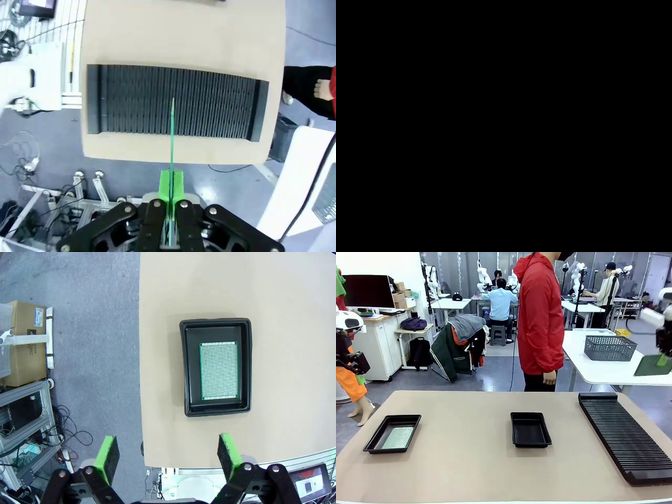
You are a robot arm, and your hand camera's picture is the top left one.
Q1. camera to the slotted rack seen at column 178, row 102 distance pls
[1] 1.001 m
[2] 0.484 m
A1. 2

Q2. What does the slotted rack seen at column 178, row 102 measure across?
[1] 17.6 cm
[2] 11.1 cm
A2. 1

